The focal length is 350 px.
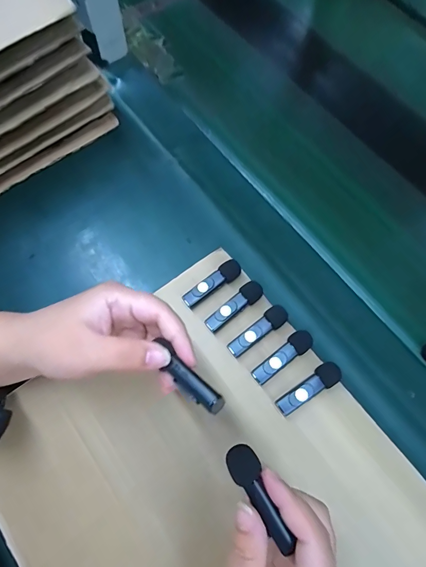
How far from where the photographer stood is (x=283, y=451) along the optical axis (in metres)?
0.30

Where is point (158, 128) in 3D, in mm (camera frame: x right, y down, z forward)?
(-64, -184, 413)

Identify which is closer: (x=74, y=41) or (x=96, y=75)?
(x=74, y=41)

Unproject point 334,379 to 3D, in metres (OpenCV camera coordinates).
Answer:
(0.108, 0.085, 0.310)

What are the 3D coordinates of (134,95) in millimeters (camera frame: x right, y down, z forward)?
(-97, -232, 431)

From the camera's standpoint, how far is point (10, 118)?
0.35 metres

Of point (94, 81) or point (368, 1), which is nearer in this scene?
point (94, 81)

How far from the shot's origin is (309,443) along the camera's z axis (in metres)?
0.31

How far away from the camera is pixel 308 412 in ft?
1.03

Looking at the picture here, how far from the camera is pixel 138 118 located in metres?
0.41

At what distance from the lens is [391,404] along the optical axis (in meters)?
0.32

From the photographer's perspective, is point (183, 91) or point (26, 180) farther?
point (183, 91)

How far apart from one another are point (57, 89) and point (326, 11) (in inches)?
20.94

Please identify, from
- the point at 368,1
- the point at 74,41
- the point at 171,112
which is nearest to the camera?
the point at 74,41

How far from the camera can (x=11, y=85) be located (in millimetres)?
325

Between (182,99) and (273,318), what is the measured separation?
314mm

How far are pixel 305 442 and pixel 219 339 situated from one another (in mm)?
118

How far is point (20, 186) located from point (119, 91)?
0.17 metres

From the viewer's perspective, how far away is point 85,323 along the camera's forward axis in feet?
0.76

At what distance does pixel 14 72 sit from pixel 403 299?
18.86 inches

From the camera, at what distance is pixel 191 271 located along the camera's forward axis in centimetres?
35.9

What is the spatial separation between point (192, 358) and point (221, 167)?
25.8 cm

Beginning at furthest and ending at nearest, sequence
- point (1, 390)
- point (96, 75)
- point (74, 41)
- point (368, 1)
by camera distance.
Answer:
point (368, 1), point (96, 75), point (74, 41), point (1, 390)
